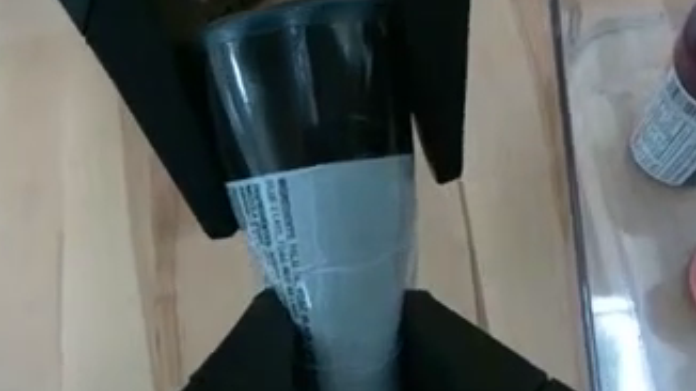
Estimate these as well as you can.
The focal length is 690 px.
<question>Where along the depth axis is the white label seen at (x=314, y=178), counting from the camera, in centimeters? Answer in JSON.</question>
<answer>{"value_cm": 8.8}</answer>
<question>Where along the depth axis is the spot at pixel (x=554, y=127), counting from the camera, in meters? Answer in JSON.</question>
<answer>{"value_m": 0.271}</answer>
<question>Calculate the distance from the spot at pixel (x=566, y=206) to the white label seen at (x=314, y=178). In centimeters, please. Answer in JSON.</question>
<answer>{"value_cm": 19.4}</answer>
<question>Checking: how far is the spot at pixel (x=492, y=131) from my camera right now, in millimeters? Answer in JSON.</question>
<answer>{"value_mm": 276}</answer>
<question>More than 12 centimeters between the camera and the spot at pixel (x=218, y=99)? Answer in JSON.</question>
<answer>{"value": false}</answer>
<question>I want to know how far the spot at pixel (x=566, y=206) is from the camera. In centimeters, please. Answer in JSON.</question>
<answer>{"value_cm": 26.3}</answer>
